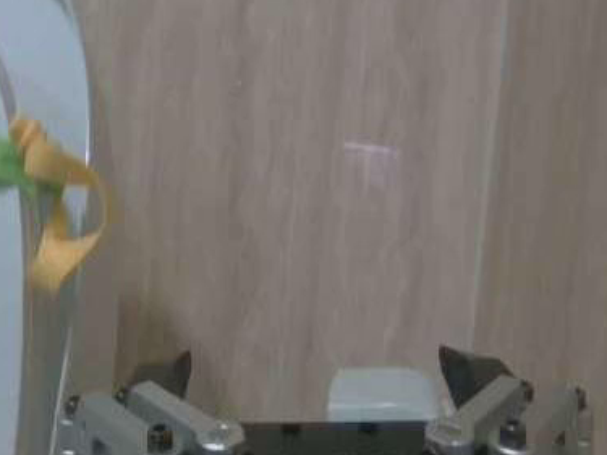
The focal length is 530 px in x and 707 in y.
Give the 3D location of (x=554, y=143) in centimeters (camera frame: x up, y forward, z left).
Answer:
(5.3, 43.8, -20.7)

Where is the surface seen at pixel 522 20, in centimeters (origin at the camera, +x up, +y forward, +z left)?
(17.2, 57.7, -23.9)

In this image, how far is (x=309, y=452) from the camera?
0.148 meters

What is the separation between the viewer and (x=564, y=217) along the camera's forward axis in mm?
403

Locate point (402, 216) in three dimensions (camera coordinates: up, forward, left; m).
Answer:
(0.012, 0.656, -0.121)

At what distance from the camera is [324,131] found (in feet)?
2.183

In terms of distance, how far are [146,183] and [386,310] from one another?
1.080ft

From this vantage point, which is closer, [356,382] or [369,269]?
[356,382]

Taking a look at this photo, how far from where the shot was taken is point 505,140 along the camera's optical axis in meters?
0.590

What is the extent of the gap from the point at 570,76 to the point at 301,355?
39.1 centimetres

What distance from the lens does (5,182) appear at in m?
0.305

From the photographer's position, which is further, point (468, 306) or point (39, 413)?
point (468, 306)

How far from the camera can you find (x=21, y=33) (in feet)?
1.264

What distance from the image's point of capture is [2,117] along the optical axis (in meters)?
0.312

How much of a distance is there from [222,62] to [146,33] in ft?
0.346

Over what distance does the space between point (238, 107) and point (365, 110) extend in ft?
0.528

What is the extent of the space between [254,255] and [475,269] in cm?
27.2

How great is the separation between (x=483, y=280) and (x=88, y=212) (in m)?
0.456

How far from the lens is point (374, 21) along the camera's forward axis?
2.170ft

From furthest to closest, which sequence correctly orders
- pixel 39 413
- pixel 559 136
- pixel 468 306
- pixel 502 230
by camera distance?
pixel 468 306 → pixel 502 230 → pixel 559 136 → pixel 39 413

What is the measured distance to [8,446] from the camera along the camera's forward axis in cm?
29.0

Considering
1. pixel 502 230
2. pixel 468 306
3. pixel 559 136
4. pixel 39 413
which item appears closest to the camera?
pixel 39 413

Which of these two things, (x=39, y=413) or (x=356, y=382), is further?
(x=356, y=382)
